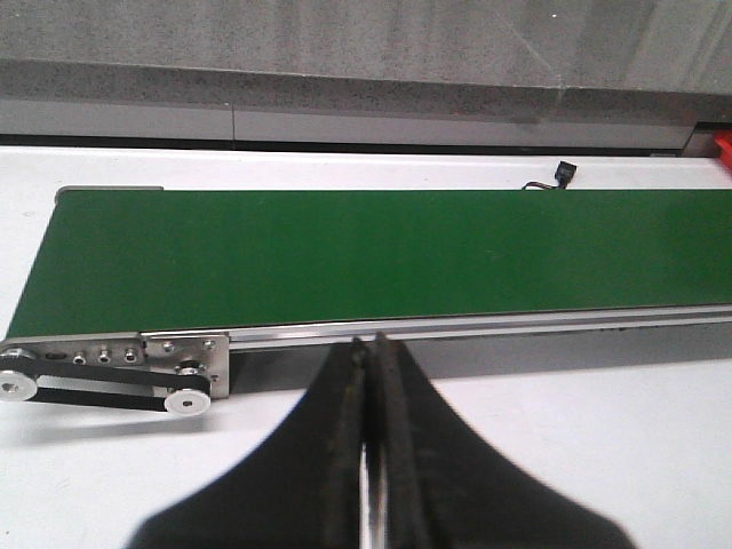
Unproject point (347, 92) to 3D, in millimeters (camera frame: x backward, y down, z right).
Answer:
(-612, -171, -22)

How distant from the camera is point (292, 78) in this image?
591mm

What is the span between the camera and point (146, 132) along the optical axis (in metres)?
0.621

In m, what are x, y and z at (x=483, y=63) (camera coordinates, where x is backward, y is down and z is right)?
(-0.676, -0.223, 0.139)

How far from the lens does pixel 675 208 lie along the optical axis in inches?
20.59

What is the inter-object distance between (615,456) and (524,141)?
1.378ft

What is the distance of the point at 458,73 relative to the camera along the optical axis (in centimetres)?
64.2

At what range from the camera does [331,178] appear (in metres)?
0.625

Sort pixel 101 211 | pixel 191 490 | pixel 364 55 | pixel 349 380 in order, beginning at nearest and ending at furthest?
pixel 349 380 < pixel 191 490 < pixel 101 211 < pixel 364 55

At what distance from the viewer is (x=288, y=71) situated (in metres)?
0.592

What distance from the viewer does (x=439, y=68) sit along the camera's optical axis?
65.0cm

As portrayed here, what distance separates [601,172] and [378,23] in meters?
0.344

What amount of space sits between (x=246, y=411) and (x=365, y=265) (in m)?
0.133

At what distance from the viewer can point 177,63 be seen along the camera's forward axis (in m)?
0.573

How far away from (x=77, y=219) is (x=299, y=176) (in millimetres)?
251

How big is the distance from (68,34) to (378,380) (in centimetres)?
62.9

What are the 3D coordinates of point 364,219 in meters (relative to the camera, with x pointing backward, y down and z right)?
(-0.460, -0.025, -0.002)

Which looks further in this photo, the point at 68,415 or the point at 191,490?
the point at 68,415

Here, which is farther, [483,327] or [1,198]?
[1,198]

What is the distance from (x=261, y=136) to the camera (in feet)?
2.122

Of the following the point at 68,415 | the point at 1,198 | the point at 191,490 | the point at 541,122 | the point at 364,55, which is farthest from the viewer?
the point at 541,122

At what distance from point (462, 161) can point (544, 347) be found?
0.943 ft

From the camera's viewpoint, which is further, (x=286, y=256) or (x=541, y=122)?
(x=541, y=122)
